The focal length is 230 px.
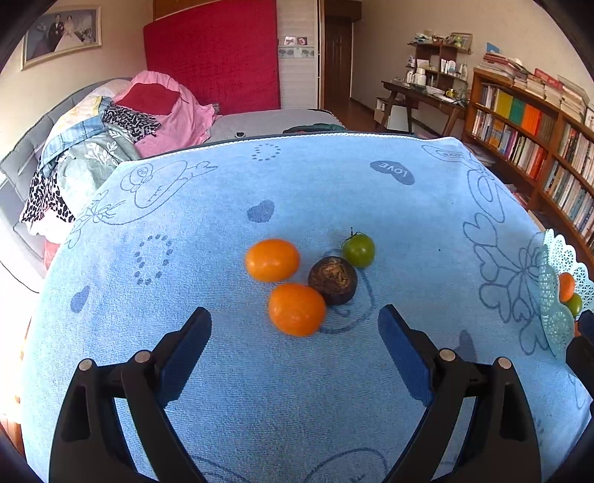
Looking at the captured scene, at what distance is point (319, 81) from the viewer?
266.9 cm

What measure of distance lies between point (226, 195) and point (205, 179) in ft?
0.20

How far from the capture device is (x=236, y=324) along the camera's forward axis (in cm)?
16.6

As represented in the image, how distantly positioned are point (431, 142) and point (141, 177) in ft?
2.02

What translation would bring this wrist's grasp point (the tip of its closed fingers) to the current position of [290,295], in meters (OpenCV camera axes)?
(-0.002, -0.001, 0.023)

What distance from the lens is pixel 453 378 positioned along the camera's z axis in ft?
0.18

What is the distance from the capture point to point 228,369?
0.14 m

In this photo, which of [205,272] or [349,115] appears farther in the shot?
[349,115]

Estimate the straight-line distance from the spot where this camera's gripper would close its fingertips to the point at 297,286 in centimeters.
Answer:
2.9

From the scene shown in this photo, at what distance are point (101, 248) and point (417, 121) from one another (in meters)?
2.97

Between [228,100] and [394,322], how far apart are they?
3115mm

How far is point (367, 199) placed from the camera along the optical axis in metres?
0.27

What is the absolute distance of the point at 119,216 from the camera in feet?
0.82

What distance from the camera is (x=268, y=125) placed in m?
1.56

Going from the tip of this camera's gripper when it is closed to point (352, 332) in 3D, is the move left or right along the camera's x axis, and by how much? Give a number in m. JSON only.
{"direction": "right", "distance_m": 0.044}

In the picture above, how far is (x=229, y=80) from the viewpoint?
2238mm

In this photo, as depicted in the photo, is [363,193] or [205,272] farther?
[363,193]

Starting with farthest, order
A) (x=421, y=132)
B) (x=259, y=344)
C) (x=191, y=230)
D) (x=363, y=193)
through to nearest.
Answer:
(x=421, y=132) → (x=363, y=193) → (x=191, y=230) → (x=259, y=344)

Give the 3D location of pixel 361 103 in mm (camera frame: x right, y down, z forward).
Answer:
(1390, -2964, 3956)

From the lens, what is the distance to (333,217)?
0.814ft

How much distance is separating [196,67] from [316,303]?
10.597ft

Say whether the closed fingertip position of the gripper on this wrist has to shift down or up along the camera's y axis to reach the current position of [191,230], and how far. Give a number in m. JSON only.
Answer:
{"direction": "up", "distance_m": 0.051}

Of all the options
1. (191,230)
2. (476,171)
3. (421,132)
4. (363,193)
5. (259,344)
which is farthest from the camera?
(421,132)

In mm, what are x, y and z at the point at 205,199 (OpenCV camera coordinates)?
(-111, -57, 267)

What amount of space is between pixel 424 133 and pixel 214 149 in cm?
248.3

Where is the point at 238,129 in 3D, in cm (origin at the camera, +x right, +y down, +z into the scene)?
(-42.7, -87.8, 153.2)

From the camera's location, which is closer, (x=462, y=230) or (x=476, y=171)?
(x=462, y=230)
